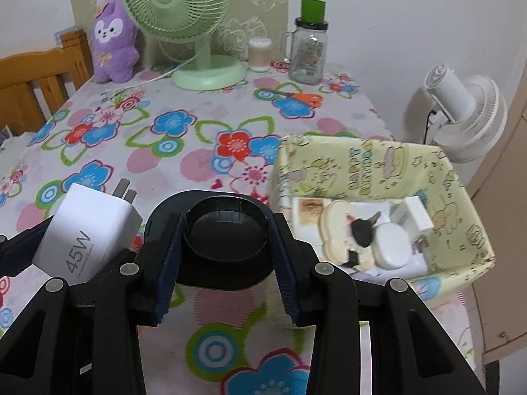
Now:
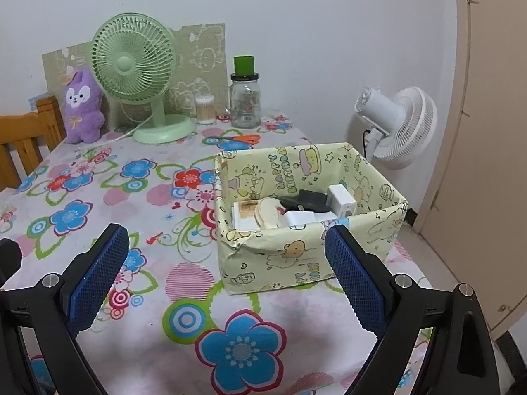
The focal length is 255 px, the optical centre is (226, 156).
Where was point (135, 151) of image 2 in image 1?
[172, 98]
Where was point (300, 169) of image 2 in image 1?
[382, 170]
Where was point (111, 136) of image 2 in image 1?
[145, 75]
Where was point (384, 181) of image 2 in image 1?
[476, 219]
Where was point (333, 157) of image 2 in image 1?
[420, 161]
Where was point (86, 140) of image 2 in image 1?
[116, 80]
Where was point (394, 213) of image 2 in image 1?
[481, 274]
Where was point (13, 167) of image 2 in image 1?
[37, 105]
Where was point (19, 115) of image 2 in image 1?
[43, 51]
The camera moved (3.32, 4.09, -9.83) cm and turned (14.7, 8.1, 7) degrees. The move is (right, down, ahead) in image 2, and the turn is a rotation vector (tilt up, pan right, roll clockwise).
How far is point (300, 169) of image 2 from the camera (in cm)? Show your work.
Same point in image 1: (382, 170)
Lens distortion: too large to triangulate
Depth ≈ 34.8 cm
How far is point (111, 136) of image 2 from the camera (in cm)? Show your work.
Same point in image 1: (145, 75)
Lens distortion: too large to triangulate
Depth ≈ 69.5 cm
